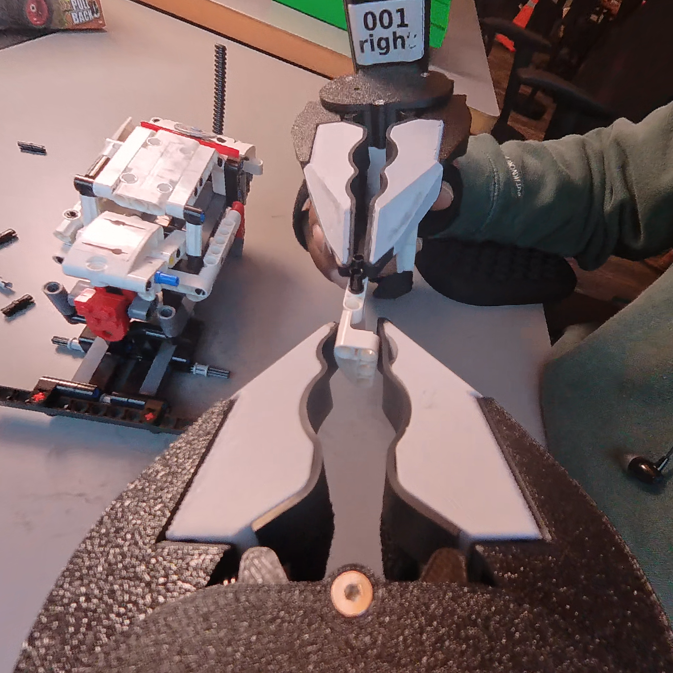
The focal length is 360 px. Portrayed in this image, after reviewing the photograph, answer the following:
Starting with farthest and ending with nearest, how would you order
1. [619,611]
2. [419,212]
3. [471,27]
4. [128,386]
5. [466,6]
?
[466,6]
[471,27]
[128,386]
[419,212]
[619,611]

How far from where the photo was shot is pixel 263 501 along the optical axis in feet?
0.223

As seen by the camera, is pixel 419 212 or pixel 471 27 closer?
pixel 419 212

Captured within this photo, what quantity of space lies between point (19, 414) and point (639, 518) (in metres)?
0.327

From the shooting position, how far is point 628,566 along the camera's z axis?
53mm

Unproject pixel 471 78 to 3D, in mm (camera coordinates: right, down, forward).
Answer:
(248, -459, 673)

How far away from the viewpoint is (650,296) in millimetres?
226

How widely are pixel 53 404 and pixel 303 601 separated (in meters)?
0.183

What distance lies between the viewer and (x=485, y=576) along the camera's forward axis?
0.184 feet

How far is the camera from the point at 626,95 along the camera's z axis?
0.949 m

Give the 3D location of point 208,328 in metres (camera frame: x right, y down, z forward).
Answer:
(-0.082, -0.003, 0.245)

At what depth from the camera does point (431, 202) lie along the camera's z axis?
0.528ft

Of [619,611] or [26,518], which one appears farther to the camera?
[26,518]

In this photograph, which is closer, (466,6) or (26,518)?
(26,518)

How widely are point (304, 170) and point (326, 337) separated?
91 mm

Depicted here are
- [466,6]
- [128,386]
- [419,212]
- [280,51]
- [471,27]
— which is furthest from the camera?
[466,6]

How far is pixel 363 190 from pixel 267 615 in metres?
0.199

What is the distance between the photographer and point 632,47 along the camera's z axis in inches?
39.71

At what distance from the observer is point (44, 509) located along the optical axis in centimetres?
16.4

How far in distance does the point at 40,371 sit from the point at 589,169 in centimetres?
44.3

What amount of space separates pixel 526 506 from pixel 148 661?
64 mm

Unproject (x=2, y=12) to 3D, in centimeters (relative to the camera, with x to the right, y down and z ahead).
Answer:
(-33.0, -32.0, 41.8)

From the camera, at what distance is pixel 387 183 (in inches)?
6.07
